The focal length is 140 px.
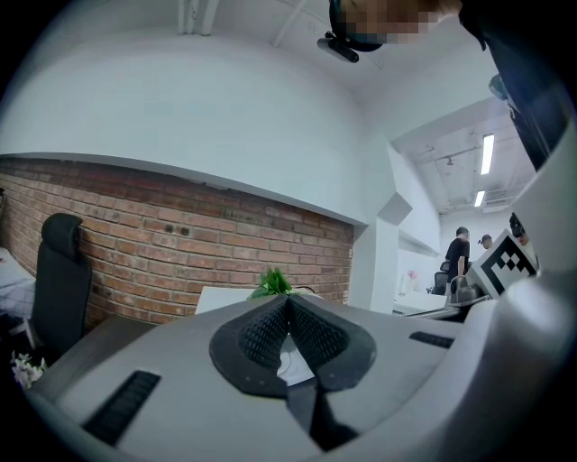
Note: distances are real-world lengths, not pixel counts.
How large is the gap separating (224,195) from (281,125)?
0.48 m

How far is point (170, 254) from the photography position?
18.38 inches

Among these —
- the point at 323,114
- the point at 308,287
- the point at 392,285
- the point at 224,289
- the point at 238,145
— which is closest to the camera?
the point at 224,289

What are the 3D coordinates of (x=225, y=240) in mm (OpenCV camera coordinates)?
(-281, 49, 585)

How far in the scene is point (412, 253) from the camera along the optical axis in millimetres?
1787

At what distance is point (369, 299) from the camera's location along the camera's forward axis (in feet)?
2.54

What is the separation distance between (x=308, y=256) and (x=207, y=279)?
54.3 centimetres

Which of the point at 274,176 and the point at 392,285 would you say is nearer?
the point at 274,176

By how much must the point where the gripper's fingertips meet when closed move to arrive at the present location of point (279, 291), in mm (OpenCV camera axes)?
(-30, 121, 256)

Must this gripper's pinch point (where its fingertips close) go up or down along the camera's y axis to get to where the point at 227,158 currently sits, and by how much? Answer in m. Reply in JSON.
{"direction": "up", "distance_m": 0.343}

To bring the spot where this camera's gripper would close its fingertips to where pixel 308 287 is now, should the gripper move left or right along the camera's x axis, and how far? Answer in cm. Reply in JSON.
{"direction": "right", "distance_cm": 11.5}

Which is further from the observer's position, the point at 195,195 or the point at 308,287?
the point at 308,287

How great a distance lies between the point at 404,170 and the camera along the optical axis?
0.92m

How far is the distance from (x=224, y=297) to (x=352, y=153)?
1.19 m

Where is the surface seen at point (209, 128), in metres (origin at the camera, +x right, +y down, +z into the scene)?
(-0.336, -0.436, 0.458)

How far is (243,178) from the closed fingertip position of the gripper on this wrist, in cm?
51.4

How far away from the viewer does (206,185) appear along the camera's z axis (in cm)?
56.0

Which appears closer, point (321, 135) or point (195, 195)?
point (195, 195)

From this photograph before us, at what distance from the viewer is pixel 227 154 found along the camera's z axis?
0.49 m

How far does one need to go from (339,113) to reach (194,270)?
1.54 m

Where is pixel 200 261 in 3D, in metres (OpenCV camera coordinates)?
(-0.377, 0.137, 0.524)

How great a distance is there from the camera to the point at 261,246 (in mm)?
659

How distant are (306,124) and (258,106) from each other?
30.7 cm

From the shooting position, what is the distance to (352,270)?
36.96 inches

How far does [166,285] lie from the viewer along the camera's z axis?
440 millimetres

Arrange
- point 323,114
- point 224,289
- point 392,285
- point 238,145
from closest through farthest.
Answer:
point 224,289 < point 238,145 < point 323,114 < point 392,285

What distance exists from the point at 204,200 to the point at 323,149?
0.73 m
